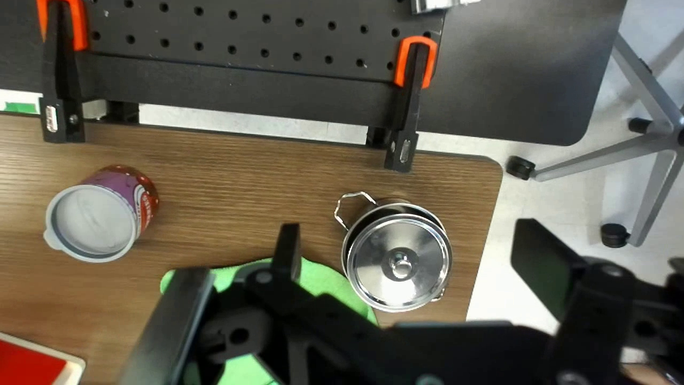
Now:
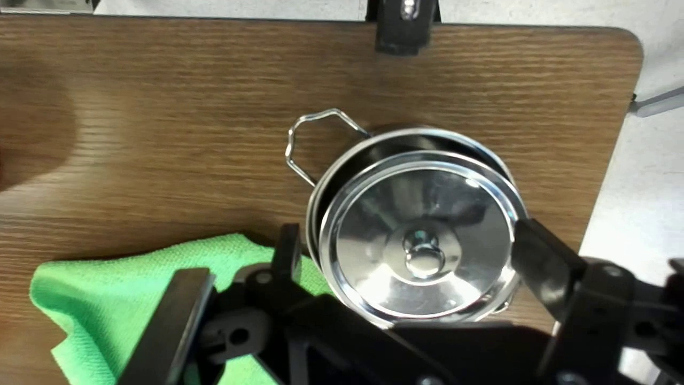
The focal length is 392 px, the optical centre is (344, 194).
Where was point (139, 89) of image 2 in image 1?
[253, 173]
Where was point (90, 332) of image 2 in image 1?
hidden
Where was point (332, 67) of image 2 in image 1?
[357, 168]
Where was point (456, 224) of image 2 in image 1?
[417, 251]
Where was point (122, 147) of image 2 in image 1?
[235, 203]
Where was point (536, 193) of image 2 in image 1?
[456, 236]
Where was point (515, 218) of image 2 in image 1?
[445, 248]
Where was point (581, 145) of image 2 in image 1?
[477, 212]
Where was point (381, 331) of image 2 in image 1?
on the gripper
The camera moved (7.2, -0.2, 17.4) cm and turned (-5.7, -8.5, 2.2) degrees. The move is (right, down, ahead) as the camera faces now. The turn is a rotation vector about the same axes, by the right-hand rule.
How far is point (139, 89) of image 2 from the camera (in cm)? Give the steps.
Match in image 1: (253, 173)
Lens distortion: small
Without the rotation = (253, 173) rotated by (5.7, 8.5, -2.2) degrees = (311, 137)
Shift in x = 311 − 139 = 172 px
Pixels from centre = 311 − 344 = -33 px
Depth = (focal length × move right − pixels from centre × move ahead) ÷ shift = (392 × 7.2 − (-33) × 17.4) ÷ 172 = (2822.4 − (-574.2)) ÷ 172 = 3396.6 ÷ 172 = 19.7 cm
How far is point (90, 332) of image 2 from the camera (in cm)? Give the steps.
Match in image 1: hidden, so can't triangulate
Estimated depth ≈ 26.5 cm
